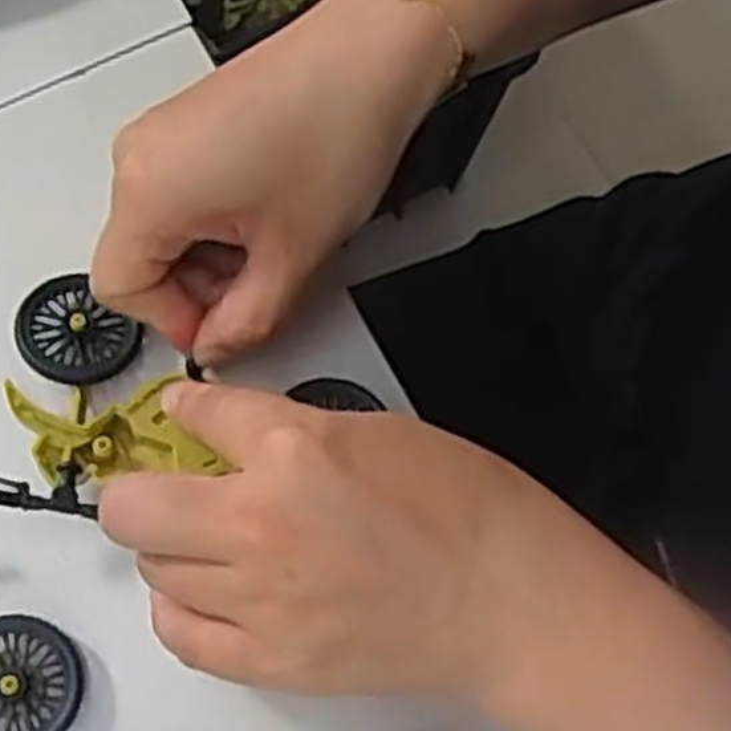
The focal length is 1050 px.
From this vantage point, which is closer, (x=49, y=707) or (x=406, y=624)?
(x=406, y=624)

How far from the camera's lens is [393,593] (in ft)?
0.796

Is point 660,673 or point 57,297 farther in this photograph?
point 57,297

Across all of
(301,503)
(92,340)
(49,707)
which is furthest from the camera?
(92,340)

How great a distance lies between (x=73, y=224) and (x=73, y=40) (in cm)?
6.7

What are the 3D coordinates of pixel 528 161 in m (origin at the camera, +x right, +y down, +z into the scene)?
(0.085, -0.109, 0.587)

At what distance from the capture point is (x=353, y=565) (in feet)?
0.786

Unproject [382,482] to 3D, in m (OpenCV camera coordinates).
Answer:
(0.003, 0.027, 0.242)

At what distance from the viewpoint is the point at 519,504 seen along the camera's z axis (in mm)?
254

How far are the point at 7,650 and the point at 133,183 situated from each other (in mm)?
135

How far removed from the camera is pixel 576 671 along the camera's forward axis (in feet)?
0.812

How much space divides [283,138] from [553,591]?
0.133 meters

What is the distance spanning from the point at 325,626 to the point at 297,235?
0.106 m

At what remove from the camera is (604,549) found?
254 mm

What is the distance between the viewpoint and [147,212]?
0.905ft

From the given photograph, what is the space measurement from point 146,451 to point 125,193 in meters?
0.077

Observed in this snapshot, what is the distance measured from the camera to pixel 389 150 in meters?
0.289

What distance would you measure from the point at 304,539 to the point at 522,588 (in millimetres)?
53

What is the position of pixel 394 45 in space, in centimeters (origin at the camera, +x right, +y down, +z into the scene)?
(0.7, -8.4, 28.5)

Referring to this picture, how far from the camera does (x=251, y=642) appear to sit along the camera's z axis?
9.68 inches

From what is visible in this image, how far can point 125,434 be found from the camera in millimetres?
307

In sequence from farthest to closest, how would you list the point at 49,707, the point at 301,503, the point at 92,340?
the point at 92,340, the point at 49,707, the point at 301,503
